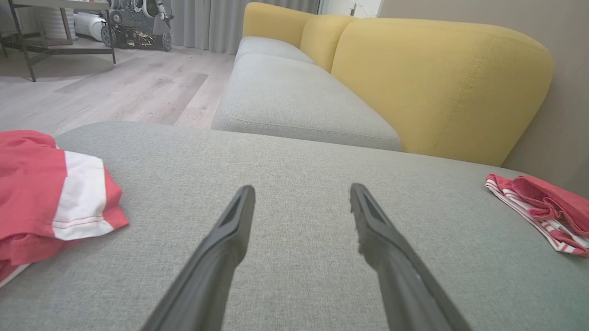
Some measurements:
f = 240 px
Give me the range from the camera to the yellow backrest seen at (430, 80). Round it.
71 centimetres

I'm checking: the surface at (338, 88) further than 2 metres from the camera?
no

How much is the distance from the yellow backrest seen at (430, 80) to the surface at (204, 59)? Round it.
271 centimetres

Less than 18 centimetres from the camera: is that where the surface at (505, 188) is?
no

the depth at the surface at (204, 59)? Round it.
281 centimetres

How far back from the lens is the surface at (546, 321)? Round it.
22 centimetres

